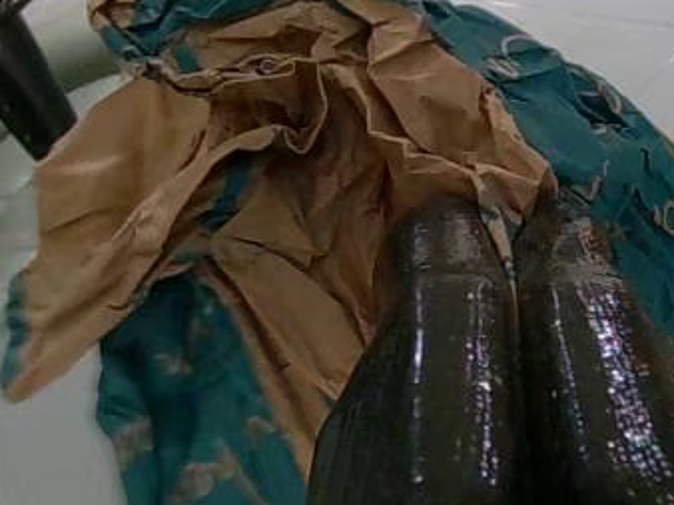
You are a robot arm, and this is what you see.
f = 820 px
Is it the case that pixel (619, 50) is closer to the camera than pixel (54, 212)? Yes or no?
No.
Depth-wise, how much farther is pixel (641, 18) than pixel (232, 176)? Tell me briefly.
It's 26.2 cm farther away.
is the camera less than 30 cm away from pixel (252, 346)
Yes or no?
Yes.
